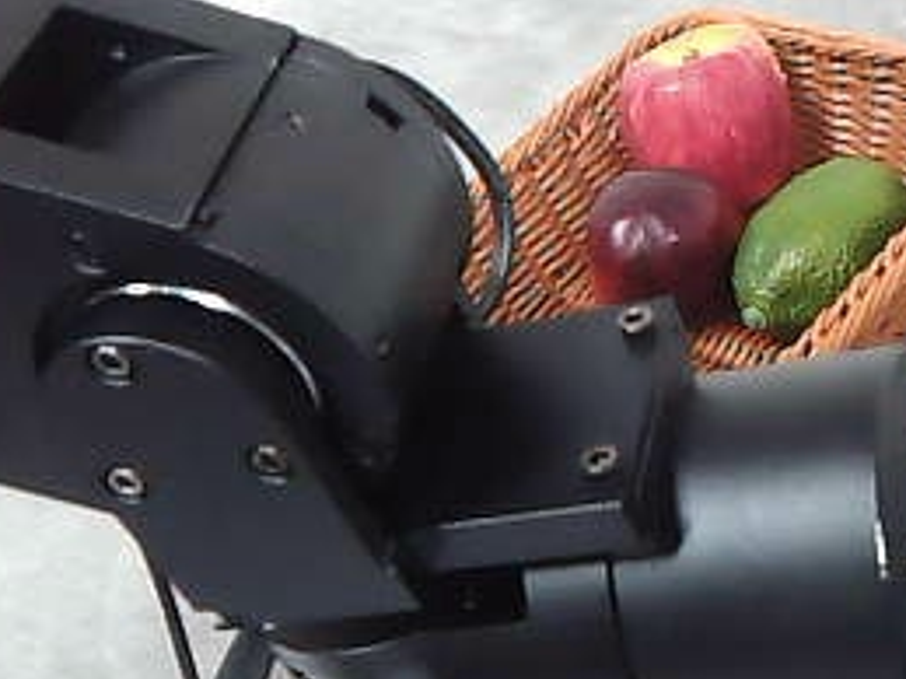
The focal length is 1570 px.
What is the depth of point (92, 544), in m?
0.633
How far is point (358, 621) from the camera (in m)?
0.240
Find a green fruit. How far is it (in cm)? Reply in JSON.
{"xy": [837, 215], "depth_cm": 56.2}
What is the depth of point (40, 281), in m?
0.201
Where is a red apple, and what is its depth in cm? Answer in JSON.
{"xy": [704, 103], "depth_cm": 60.7}
